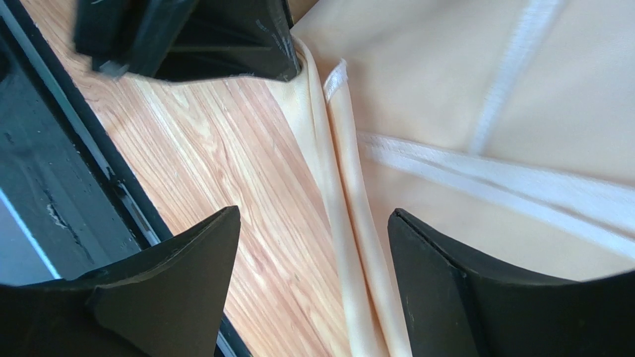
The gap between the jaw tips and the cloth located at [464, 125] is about 9 cm.
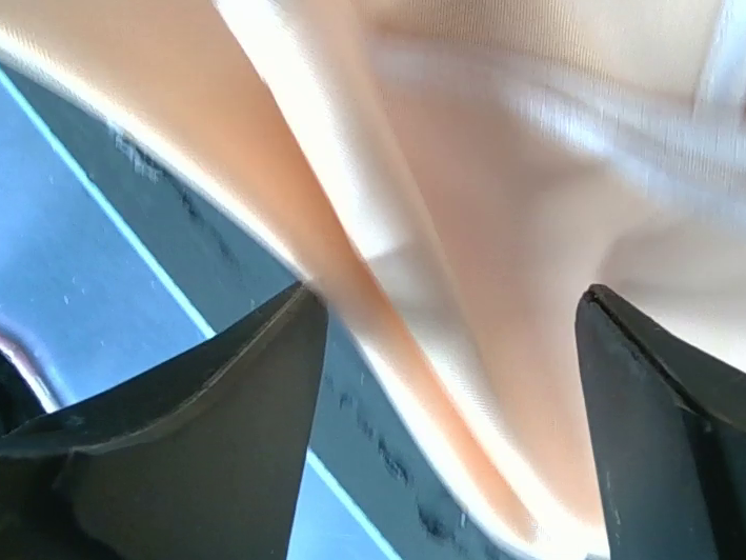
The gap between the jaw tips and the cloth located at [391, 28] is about 6 cm.
